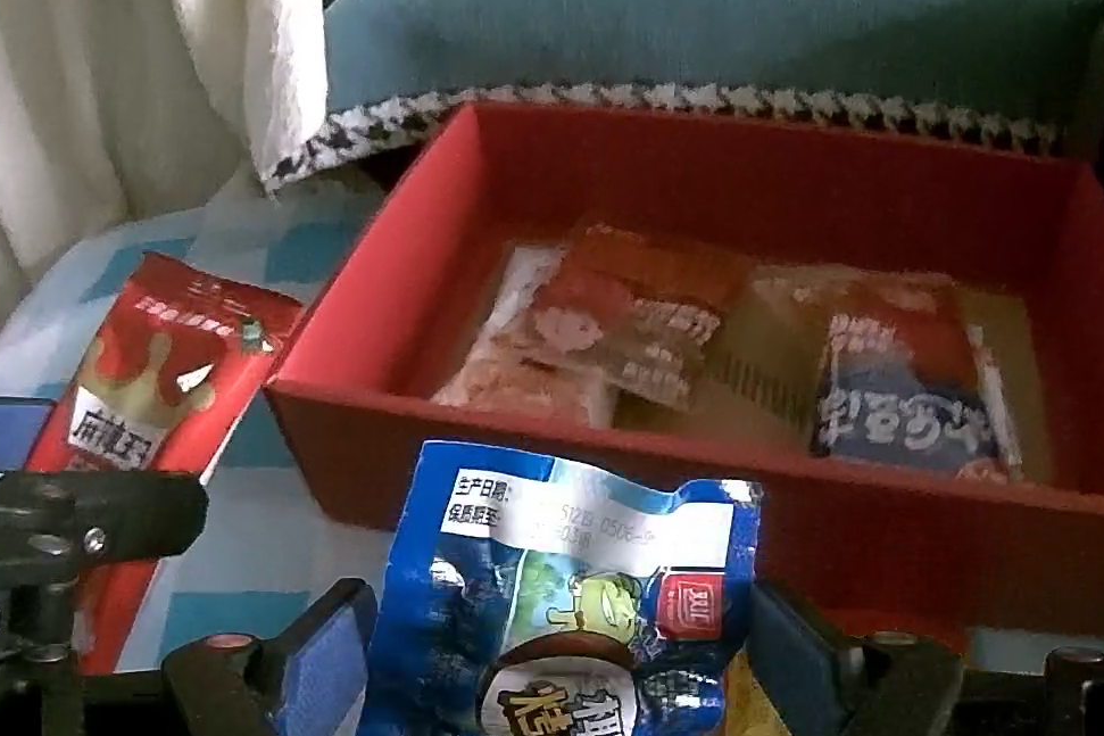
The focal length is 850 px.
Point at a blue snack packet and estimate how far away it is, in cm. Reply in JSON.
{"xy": [559, 631], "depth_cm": 12.6}
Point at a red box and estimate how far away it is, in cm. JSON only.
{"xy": [882, 545], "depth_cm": 22.3}
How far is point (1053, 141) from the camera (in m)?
0.35
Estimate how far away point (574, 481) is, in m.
0.13
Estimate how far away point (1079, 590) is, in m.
0.22
